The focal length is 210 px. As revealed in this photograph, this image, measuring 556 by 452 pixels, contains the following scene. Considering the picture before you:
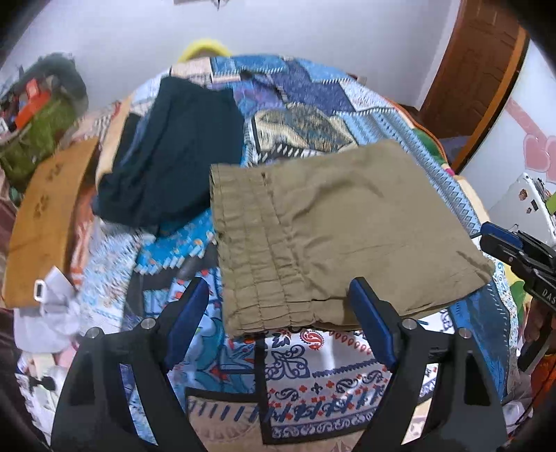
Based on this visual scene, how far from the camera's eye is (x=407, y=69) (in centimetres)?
135.8

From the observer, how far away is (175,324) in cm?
7.0

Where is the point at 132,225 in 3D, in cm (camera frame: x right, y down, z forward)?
(-22.1, 0.2, 26.8)

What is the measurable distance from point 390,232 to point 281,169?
0.127 metres

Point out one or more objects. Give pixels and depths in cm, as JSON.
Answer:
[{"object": "dark garment", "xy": [170, 156], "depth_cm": 31.2}, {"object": "olive pants", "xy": [341, 229], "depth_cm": 18.0}]

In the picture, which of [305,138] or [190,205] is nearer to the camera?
[190,205]

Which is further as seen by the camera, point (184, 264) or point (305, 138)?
point (305, 138)

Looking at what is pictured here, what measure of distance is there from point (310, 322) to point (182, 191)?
0.848 ft

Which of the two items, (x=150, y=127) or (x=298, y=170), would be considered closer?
(x=298, y=170)

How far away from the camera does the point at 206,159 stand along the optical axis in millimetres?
321

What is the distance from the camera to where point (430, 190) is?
1.024ft

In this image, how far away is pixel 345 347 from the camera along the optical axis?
12.2 centimetres

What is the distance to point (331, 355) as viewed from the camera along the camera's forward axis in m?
0.120

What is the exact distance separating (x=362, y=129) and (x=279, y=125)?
238mm

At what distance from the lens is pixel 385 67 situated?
1.338 meters

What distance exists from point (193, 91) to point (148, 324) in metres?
0.451

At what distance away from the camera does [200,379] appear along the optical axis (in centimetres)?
12.2

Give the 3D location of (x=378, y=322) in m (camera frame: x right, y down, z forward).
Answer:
(0.041, 0.041, 0.076)
